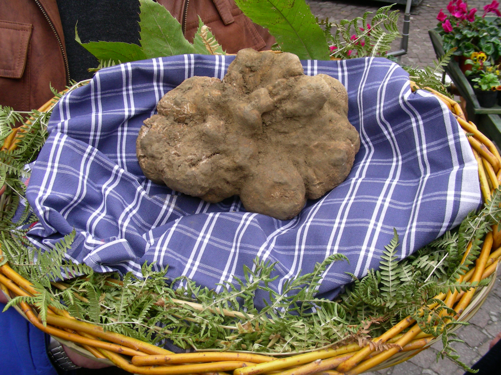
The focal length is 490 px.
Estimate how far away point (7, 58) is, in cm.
54.4
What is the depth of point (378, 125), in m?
0.48
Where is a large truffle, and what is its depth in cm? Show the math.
Location: (251, 135)
Endpoints: (136, 143), (355, 130)
Size in the image = √((355 - 136)² + (143 - 130)²) = 219 px
Physical size ≈ 20.5 cm
Depth = focal length × physical size / size in the image = 490 × 20.5 / 219 = 45.9 cm
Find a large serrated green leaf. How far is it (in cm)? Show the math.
Location: (113, 50)
Endpoints: (75, 39), (147, 57)
Size in the image = √((147 - 75)² + (57 - 39)²) = 74 px
Physical size ≈ 7.9 cm
Depth = focal length × physical size / size in the image = 490 × 7.9 / 74 = 52.3 cm
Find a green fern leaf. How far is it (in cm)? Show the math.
Location: (390, 267)
Endpoints: (387, 297), (394, 228)
Size in the image = √((394 - 387)² + (297 - 228)²) = 69 px
Physical size ≈ 5.6 cm
Depth = focal length × physical size / size in the image = 490 × 5.6 / 69 = 39.8 cm
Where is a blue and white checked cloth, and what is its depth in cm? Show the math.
Location: (223, 233)
Endpoints: (30, 186), (477, 179)
Size in the image = √((477 - 30)² + (186 - 179)²) = 447 px
Physical size ≈ 40.8 cm
Depth = focal length × physical size / size in the image = 490 × 40.8 / 447 = 44.7 cm
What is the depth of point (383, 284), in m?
0.40
